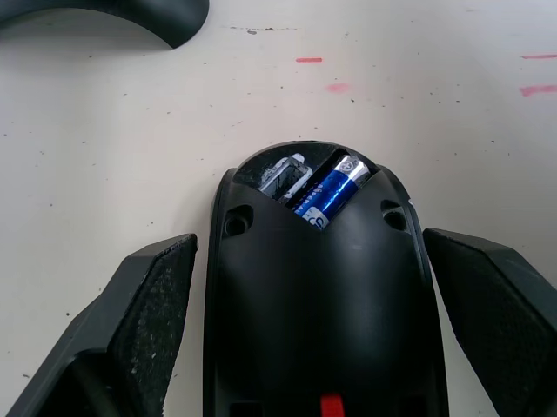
What's the depth of the surface at [284, 65] in this frame?
=> Looks like 0.144 metres.
If I'm looking through this camera, how far away is the battery at [329, 193]?
=> 0.098 metres.
So which is further, the surface at [356, 322] or the surface at [290, 12]?
=> The surface at [290, 12].
Is the surface at [210, 294] further back in the scene than the surface at [124, 155]?
=> no
Please tell me the depth of the surface at [522, 278] as seen from the camera.
=> 0.065 metres, roughly.
